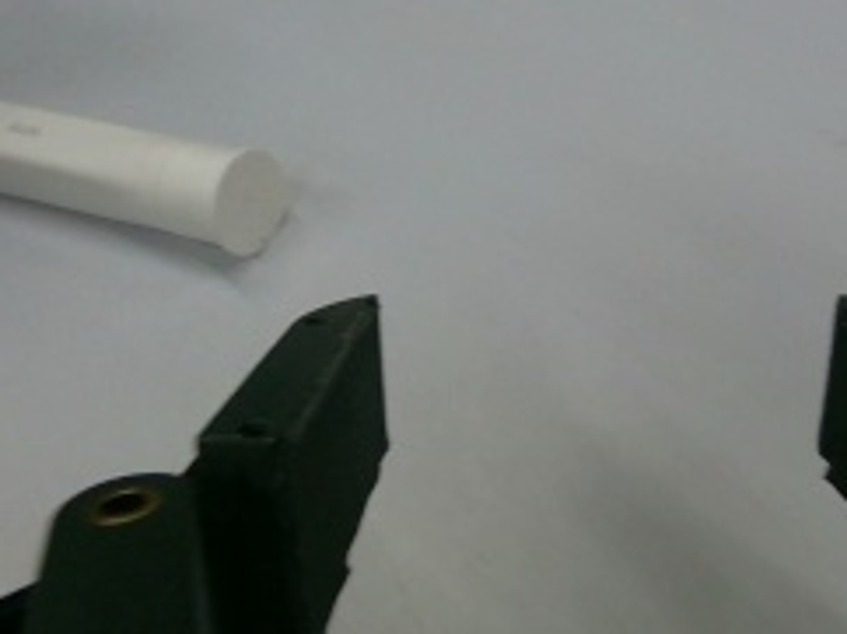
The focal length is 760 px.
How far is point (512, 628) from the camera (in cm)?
13.4
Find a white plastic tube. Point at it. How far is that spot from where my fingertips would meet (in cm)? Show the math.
Where the fingertips would meet: pixel (598, 341), depth ~ 11.2 cm
White plastic tube: pixel (201, 190), depth ~ 17.6 cm
Ahead = object depth - fingertip depth = 17.6 - 11.2 = 6.4 cm
Right of the fingertips ~ -8.7 cm
Down from the fingertips ~ -3.1 cm
Distance = sqrt(ahead**2 + right**2 + down**2) = sqrt(6.4**2 + (-8.7)**2 + (-3.1)**2) = 11.2 cm
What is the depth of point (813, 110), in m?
0.21
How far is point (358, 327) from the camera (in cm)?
9.1
